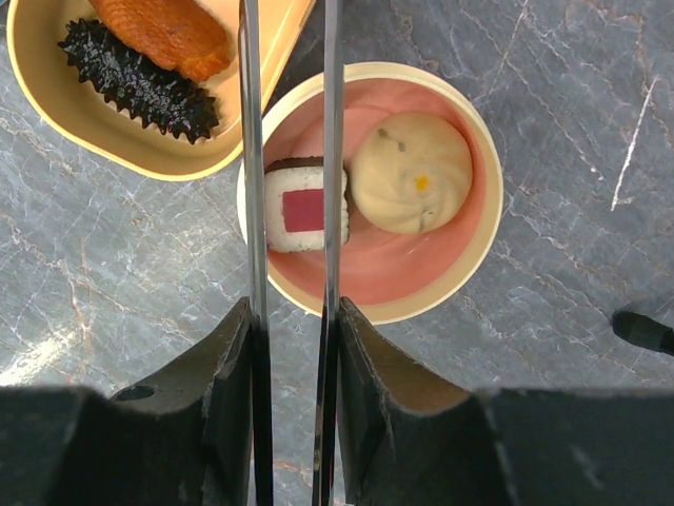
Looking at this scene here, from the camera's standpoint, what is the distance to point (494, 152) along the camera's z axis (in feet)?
0.62

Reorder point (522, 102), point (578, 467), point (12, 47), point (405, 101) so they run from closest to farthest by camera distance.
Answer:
1. point (578, 467)
2. point (12, 47)
3. point (405, 101)
4. point (522, 102)

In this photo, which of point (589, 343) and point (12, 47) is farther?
point (589, 343)

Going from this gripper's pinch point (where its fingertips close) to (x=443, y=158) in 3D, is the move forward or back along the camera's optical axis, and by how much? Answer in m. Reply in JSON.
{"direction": "forward", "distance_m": 0.057}

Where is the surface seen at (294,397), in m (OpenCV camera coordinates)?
(-0.028, 0.095, 0.297)

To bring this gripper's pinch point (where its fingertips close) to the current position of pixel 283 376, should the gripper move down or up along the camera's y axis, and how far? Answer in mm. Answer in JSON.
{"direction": "down", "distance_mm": 62}

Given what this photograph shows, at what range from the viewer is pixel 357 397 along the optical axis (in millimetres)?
79

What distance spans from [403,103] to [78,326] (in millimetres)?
225

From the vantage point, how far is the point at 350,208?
0.754ft

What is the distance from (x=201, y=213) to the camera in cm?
24.3

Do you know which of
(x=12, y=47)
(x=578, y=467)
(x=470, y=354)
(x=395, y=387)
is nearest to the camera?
(x=578, y=467)

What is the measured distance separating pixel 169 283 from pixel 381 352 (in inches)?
7.59

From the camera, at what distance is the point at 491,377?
0.30m

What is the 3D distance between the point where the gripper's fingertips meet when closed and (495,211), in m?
0.10

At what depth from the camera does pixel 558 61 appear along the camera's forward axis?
23.1 cm

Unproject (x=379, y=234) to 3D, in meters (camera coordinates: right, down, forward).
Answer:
(0.021, -0.009, 0.236)

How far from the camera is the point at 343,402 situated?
0.10 meters

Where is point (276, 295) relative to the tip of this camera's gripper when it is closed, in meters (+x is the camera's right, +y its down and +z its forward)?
(-0.022, 0.008, 0.118)

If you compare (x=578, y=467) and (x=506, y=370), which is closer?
(x=578, y=467)

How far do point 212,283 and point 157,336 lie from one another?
0.170ft

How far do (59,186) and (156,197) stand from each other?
0.169 feet

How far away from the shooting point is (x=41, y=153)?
8.79 inches

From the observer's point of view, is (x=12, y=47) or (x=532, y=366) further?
(x=532, y=366)

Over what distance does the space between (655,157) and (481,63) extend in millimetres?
110

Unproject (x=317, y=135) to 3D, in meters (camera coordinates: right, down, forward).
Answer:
(-0.010, -0.058, 0.227)

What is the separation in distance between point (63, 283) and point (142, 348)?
2.38 inches

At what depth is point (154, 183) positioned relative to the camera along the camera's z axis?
9.26 inches
